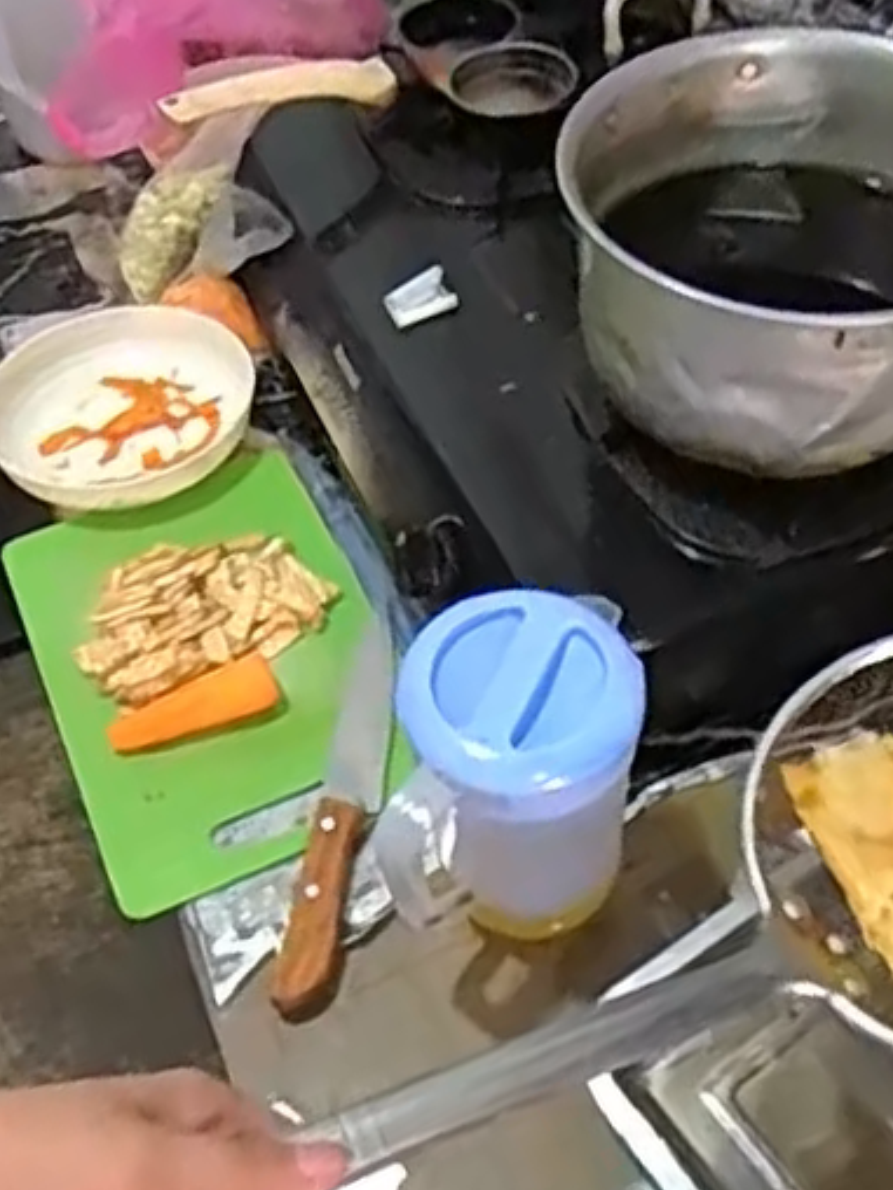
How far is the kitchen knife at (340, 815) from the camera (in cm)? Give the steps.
Edges: (390, 624), (291, 1017)
True size parallel to the image plane ≈ 22.7 cm
Size in the image = √((390 − 291)² + (1017 − 624)²) = 405 px
Focal length ≈ 1310 px
Distance from the camera = focal length × true size ÷ size in the image = 1310 × 22.7 ÷ 405 = 73.4 cm
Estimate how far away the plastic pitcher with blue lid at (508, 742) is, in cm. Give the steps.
Edges: (515, 589), (515, 940)
True size parallel to the image plane ≈ 16.7 cm
Size in the image = 940 − 589 = 351 px
Distance from the camera = focal length × true size ÷ size in the image = 1310 × 16.7 ÷ 351 = 62.3 cm
